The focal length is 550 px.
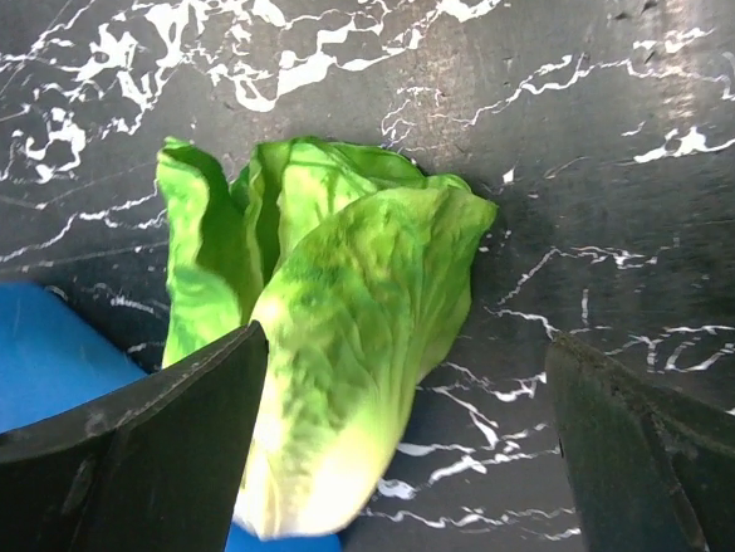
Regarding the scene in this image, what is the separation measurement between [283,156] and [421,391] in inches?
5.40

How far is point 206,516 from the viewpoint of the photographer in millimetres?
112

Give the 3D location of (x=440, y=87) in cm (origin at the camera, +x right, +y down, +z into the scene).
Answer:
(3.2, -8.1, 23.2)

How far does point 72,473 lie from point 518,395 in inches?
8.75

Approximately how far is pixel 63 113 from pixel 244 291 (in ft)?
0.607

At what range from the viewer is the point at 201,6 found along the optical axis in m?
0.254

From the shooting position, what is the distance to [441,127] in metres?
0.237

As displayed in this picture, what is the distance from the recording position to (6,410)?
0.776ft

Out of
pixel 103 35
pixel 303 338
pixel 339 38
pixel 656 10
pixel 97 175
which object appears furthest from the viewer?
pixel 97 175

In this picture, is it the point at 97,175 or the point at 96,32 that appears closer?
the point at 96,32

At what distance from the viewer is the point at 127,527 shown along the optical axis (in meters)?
0.083

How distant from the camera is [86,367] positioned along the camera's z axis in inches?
11.34

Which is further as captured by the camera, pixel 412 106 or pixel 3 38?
pixel 3 38

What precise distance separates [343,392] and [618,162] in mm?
146

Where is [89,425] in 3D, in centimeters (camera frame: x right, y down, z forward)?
(-4.3, 2.3, 8.8)

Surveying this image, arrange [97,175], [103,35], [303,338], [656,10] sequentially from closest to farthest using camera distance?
1. [303,338]
2. [656,10]
3. [103,35]
4. [97,175]

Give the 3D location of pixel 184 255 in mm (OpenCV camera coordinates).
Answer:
(-55, -6, 170)

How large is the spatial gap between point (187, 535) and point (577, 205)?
193 mm

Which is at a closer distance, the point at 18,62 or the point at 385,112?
the point at 385,112

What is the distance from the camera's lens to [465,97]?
23.0cm

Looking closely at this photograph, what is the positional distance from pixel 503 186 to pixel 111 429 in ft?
0.626

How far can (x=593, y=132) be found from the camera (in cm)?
21.8

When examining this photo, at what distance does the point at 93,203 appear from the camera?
30.3cm
